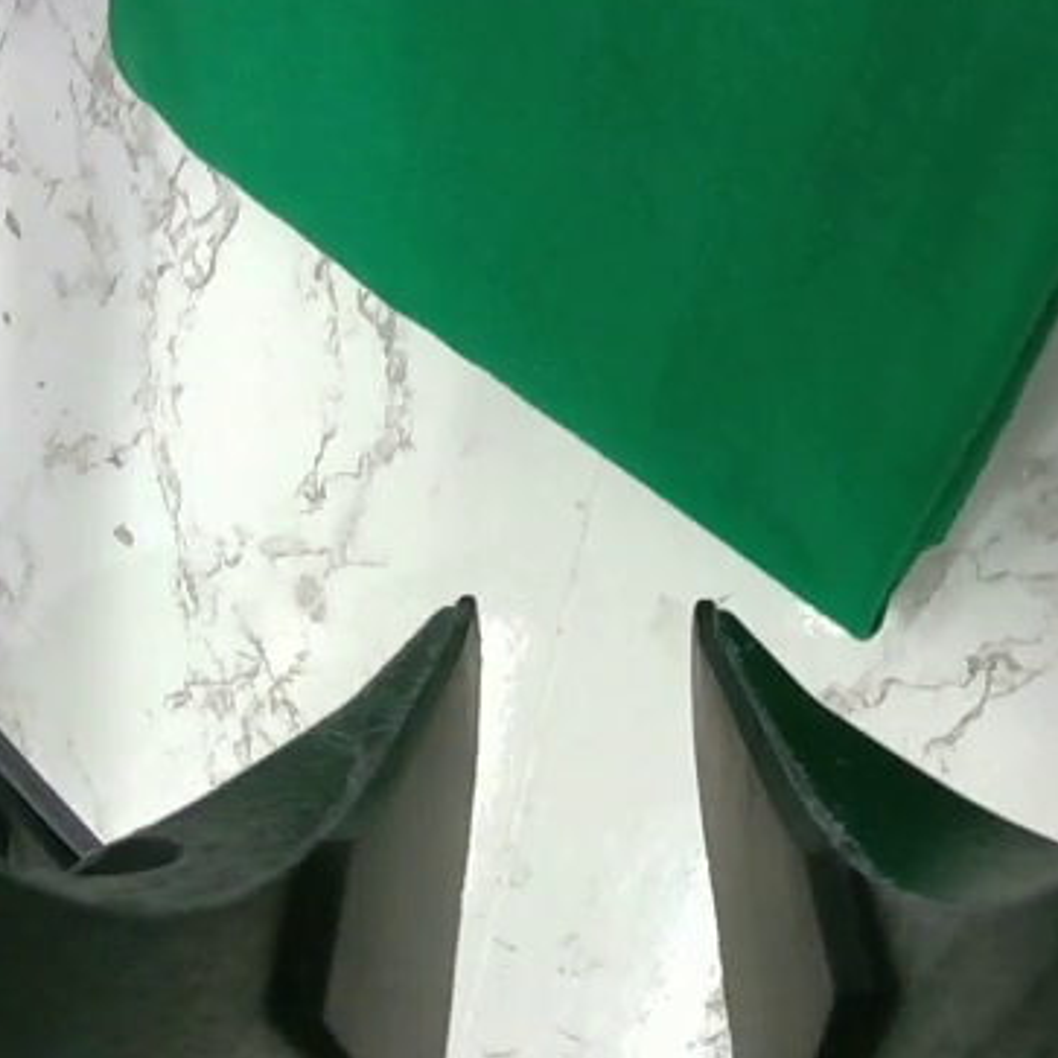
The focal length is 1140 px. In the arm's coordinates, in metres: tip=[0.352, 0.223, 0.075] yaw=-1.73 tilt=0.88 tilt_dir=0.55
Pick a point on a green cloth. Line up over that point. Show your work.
Green cloth: pixel (730, 103)
Going straight down, the gripper lands at: (761, 552)
Offset right in the picture: about -0.004 m
Offset up in the picture: about 0.069 m
Picture right, in the arm's axes = (cos(yaw), sin(yaw)) = (cos(-1.73), sin(-1.73)) = (-0.159, -0.987)
Picture up, in the arm's axes = (-sin(yaw), cos(yaw)) = (0.987, -0.159)
Move = offset right * picture right + offset up * picture up = -0.004 * (-0.159, -0.987) + 0.069 * (0.987, -0.159) = (0.069, -0.007) m
New position = tip + move = (0.352, 0.223) + (0.069, -0.007) = (0.421, 0.216) m
Distance to move = sqrt(0.069^2 + (-0.007)^2) = 0.069 m
Lined up before the move (within 0.02 m)? 0.069 >= 0.02, so no
